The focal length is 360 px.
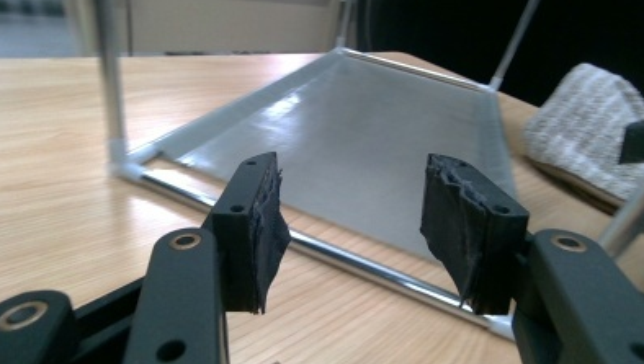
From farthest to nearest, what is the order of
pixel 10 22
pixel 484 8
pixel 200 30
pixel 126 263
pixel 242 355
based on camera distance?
pixel 10 22
pixel 200 30
pixel 484 8
pixel 126 263
pixel 242 355

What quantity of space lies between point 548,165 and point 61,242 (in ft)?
1.266

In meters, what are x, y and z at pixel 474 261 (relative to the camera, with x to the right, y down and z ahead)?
(0.033, 0.017, 0.078)

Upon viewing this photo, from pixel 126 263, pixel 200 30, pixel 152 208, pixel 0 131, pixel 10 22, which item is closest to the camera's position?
pixel 126 263

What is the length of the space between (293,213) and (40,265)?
13.6cm

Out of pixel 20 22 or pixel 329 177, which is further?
pixel 20 22

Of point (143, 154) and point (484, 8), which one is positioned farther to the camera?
point (484, 8)

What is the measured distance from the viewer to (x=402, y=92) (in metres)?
0.495

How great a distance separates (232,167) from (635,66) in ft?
3.211

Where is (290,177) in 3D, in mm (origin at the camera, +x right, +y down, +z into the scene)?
(-24, -4, 269)

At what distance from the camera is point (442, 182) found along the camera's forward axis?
9.0 cm

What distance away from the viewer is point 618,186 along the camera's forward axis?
0.305m

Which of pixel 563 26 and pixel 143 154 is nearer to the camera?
pixel 143 154

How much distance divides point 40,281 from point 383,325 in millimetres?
162

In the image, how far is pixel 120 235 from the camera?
19.2cm

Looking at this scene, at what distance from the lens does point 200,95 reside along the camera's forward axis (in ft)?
1.201

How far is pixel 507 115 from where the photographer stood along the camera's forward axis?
48.5 centimetres

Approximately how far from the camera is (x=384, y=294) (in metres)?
0.192

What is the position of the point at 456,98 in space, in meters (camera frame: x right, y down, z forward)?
(0.193, -0.120, 0.508)

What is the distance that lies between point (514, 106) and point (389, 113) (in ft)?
0.771

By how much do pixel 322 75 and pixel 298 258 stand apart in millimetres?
349

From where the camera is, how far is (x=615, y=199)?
30.1 cm

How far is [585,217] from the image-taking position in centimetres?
29.5
